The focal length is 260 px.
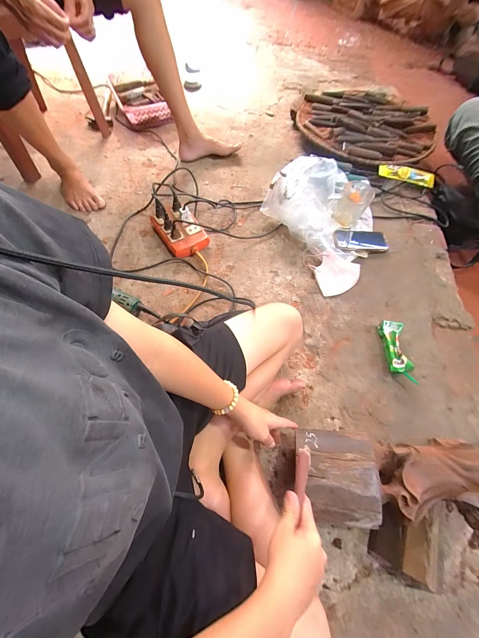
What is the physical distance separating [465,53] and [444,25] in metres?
0.193

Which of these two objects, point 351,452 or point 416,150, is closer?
point 351,452

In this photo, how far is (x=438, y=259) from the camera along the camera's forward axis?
2.200 ft

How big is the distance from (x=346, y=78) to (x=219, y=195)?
99.5cm

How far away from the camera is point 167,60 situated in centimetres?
64.8

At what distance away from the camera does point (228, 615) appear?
247 mm

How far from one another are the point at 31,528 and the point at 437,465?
486 mm

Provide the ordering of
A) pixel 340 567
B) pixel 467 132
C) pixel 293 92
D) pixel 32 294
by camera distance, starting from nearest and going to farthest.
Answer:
pixel 32 294 < pixel 340 567 < pixel 467 132 < pixel 293 92

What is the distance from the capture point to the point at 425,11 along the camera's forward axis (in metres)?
1.231

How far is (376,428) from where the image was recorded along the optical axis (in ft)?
1.691

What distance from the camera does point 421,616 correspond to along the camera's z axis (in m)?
0.396

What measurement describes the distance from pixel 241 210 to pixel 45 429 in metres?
0.765

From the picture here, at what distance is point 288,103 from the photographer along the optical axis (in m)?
1.066

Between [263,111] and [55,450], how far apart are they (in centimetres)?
130.5

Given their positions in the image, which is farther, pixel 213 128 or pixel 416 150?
pixel 213 128

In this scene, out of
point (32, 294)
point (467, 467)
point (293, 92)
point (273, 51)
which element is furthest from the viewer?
point (273, 51)

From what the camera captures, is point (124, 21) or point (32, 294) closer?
point (32, 294)

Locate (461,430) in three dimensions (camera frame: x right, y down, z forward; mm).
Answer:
(424, 211, 499)

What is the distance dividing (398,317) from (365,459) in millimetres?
364

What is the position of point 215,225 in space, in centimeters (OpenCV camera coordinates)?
(-7.1, -28.5, 75.4)

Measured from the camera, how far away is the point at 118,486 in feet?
0.547

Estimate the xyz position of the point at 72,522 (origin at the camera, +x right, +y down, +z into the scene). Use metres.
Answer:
(-0.085, 0.104, 0.134)

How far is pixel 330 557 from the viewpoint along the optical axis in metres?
0.433
